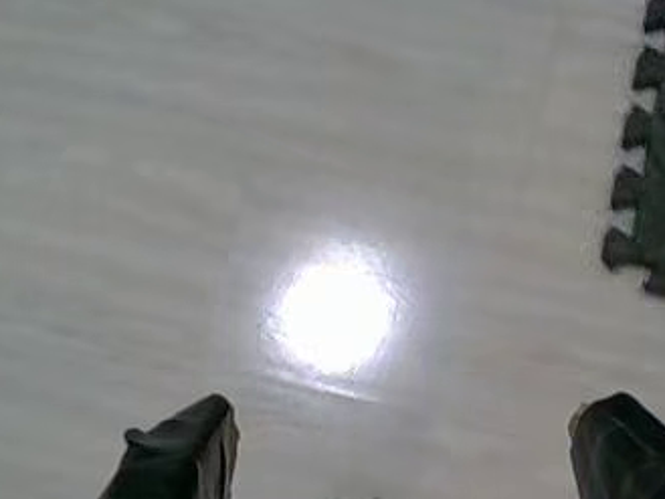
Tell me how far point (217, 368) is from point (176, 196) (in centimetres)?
17.1

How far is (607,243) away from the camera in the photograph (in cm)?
69.3

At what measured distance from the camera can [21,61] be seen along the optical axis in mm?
853

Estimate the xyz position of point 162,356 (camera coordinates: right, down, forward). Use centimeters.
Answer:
(-15.3, 9.6, 72.7)

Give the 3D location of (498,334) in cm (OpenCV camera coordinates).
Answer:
(13.8, 7.1, 68.5)

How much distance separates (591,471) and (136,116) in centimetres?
76.8

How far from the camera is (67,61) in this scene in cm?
84.5

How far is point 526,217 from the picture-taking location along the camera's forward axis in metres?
0.704

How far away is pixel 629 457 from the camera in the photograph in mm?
85

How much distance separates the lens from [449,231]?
711 mm

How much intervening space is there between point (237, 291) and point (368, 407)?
0.155m

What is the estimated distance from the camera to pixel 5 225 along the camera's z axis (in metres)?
0.815

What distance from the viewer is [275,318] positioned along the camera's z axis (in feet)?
2.344

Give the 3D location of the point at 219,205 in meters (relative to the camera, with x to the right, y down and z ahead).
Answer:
(-0.105, -0.040, 0.759)

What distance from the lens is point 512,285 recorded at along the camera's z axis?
0.693 m
